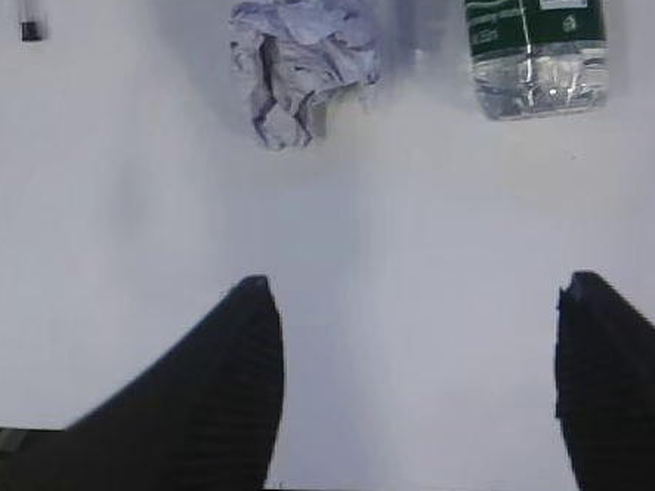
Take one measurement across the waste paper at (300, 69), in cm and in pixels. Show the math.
Physical size ≈ 6.0 cm
Opposite edges: (241, 80), (379, 56)
Size in the image = √((379 − 241)² + (80 − 56)²) = 140 px
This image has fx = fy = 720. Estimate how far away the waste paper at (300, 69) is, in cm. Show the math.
Depth = focal length × physical size / size in the image = 720 × 6.0 / 140 = 30.9 cm
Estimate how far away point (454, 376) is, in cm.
35.6
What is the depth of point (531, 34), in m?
0.30
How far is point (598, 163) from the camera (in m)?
0.36
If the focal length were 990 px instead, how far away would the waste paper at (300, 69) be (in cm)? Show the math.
Depth = focal length × physical size / size in the image = 990 × 6.0 / 140 = 42.4 cm
